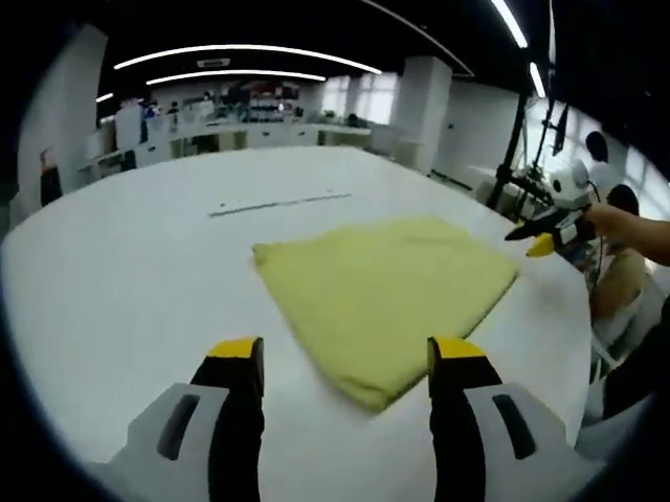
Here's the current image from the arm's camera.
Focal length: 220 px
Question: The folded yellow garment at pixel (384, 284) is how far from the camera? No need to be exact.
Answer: 236 mm

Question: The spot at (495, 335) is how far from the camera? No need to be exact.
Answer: 190 mm

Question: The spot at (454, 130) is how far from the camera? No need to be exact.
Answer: 4014 mm

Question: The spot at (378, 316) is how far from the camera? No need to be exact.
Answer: 197 mm

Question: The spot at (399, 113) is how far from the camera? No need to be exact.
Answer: 3987 mm

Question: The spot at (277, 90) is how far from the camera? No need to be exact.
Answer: 4953 mm

